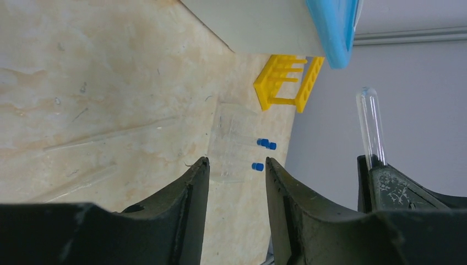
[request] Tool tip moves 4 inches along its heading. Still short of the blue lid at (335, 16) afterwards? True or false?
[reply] True
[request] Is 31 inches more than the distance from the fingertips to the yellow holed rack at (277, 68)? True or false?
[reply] True
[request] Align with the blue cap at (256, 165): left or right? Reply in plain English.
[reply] To center on the blue cap at (256, 165), the arm must translate right.
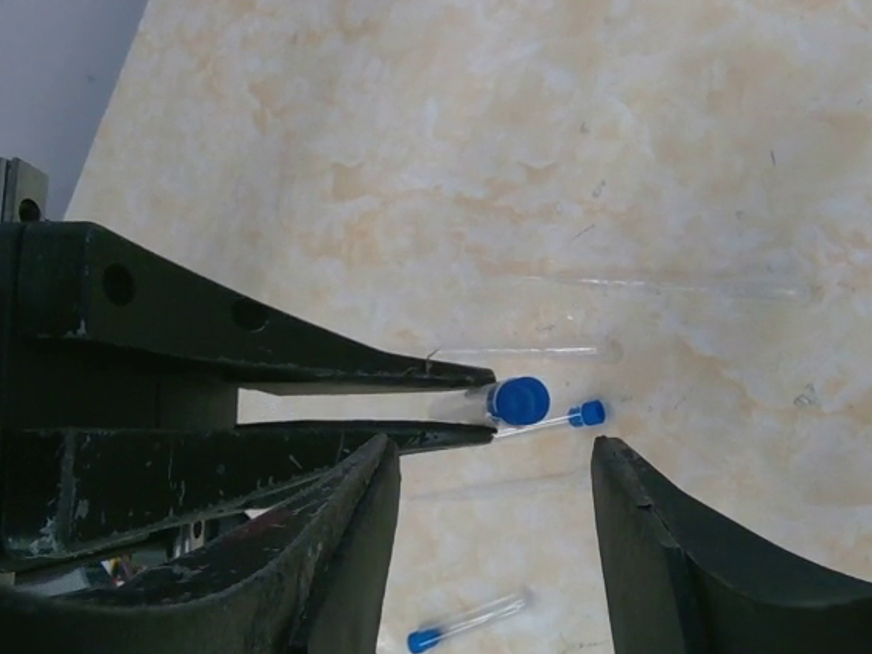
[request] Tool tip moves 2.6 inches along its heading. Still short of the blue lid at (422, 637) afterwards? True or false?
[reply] False
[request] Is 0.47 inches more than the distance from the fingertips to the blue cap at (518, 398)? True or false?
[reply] False
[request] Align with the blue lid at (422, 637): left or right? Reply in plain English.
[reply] To center on the blue lid at (422, 637), the arm must translate left.
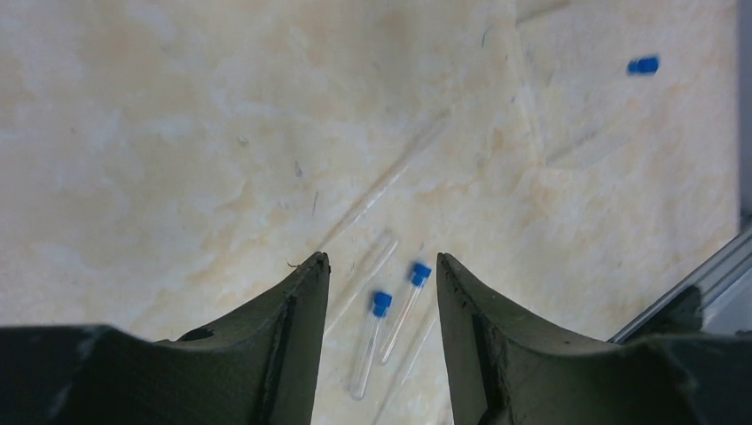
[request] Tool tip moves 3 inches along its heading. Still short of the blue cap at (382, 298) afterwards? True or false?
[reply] False
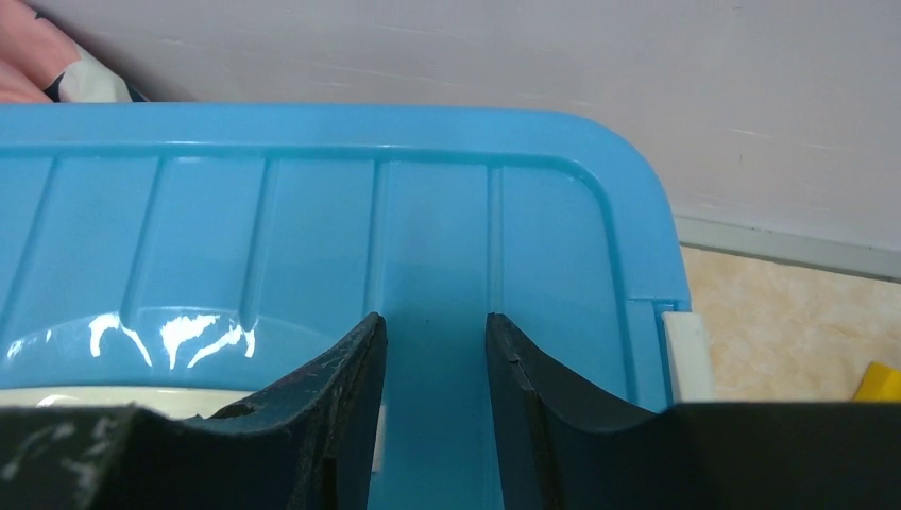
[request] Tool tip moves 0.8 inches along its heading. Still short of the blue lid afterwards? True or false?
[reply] True
